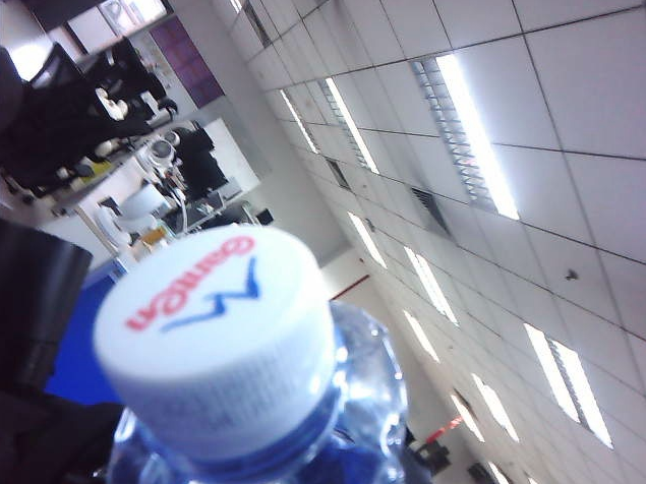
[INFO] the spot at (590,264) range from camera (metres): 2.6
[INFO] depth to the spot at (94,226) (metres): 2.1
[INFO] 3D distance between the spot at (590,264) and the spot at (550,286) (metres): 0.5
